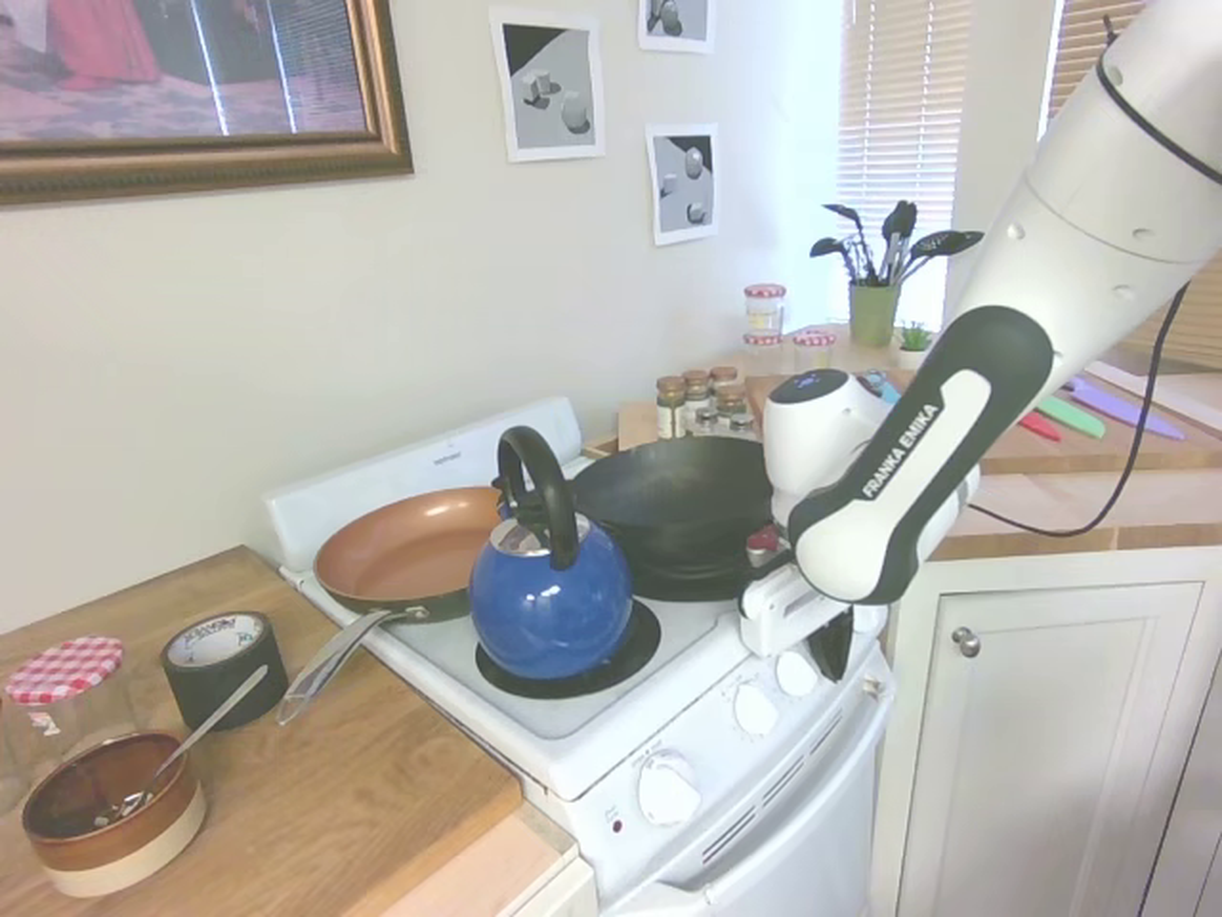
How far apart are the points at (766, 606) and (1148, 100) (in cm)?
46.0
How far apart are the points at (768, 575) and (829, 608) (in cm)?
8.7
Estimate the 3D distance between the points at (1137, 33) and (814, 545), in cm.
34.5
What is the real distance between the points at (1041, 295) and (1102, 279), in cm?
2.9
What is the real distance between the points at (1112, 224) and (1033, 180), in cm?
5.4
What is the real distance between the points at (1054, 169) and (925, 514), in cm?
21.5
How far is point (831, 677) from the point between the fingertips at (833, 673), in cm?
1.4
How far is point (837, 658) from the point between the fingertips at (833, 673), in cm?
3.5
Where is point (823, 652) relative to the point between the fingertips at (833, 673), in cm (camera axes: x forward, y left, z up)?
-3.6, 2.0, 3.2
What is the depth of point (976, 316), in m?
0.433
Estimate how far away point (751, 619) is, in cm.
69.8
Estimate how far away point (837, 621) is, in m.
0.758
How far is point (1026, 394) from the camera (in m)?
0.428
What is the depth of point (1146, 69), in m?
0.359
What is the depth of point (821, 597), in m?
0.719
